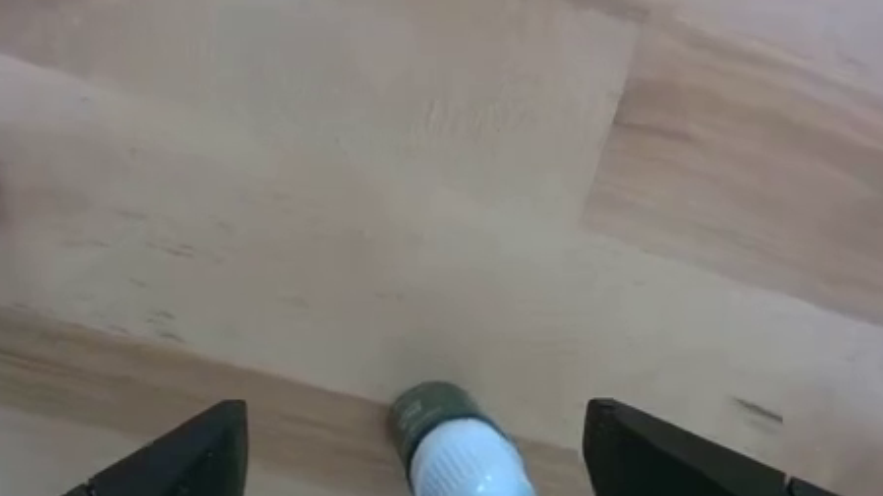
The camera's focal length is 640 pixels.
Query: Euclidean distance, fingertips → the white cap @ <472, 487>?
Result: 1.8 cm
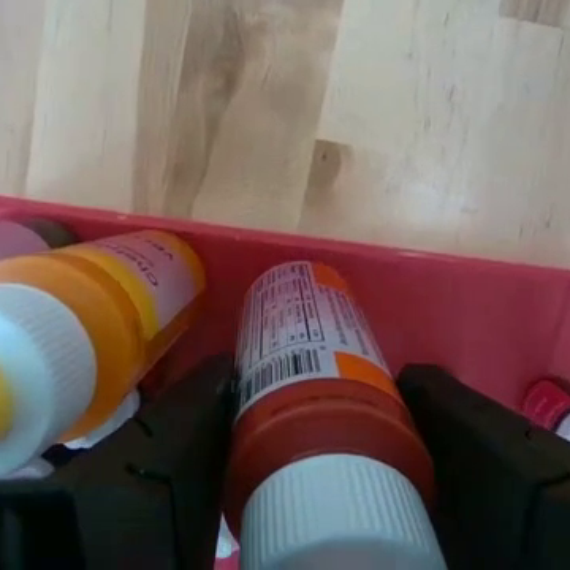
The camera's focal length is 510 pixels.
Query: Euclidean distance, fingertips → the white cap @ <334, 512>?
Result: 4.8 cm
